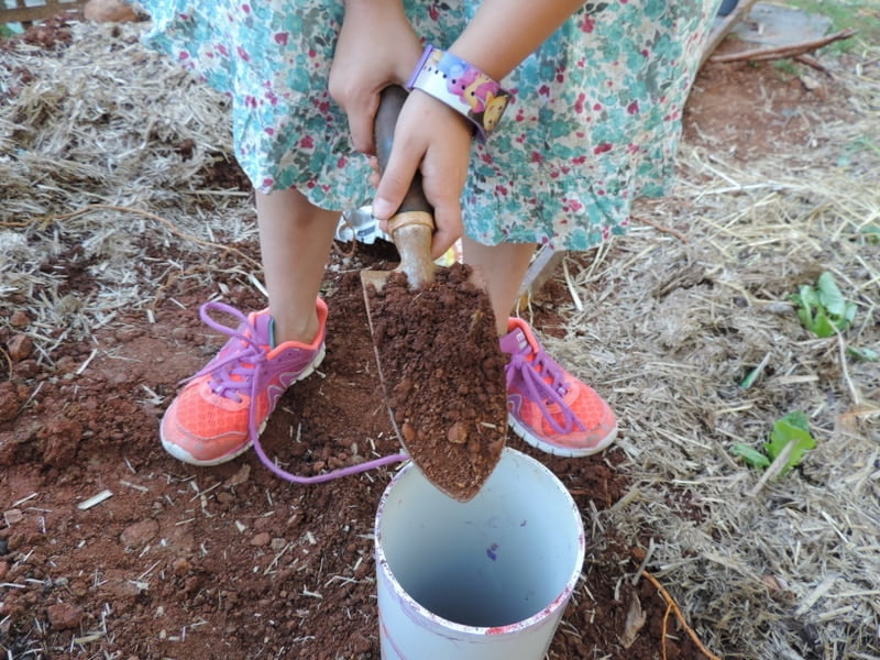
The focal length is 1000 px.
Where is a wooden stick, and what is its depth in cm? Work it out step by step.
Location: (784, 48)
Opposite edges: (712, 61), (855, 33)
Span in pixels = sqrt((855 - 712)^2 + (61 - 33)^2) = 146 px
Real span ≈ 21.2 cm
Distance from the camera = focal length * real span / span in pixels = 1000 * 21.2 / 146 = 145.2 cm
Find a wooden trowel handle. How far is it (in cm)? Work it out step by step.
Location: (415, 199)
Opposite edges: (384, 89), (424, 285)
Span in pixels = sqrt((424 - 384)^2 + (285 - 89)^2) = 200 px
Real span ≈ 11.6 cm
Distance from the camera = focal length * real span / span in pixels = 1000 * 11.6 / 200 = 58.0 cm
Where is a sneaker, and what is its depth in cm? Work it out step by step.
Location: (237, 387)
Opposite edges: (177, 458), (318, 299)
Span in pixels = sqrt((318 - 177)^2 + (458 - 299)^2) = 213 px
Real span ≈ 17.0 cm
Distance from the camera = focal length * real span / span in pixels = 1000 * 17.0 / 213 = 79.8 cm
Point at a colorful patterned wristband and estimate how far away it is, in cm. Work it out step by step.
Location: (461, 88)
Opposite edges: (419, 59), (501, 117)
Span in pixels = sqrt((501 - 419)^2 + (117 - 59)^2) = 100 px
Real span ≈ 5.8 cm
Distance from the camera = focal length * real span / span in pixels = 1000 * 5.8 / 100 = 58.0 cm
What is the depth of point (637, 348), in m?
0.961
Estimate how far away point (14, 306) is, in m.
0.865
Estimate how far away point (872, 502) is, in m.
0.823
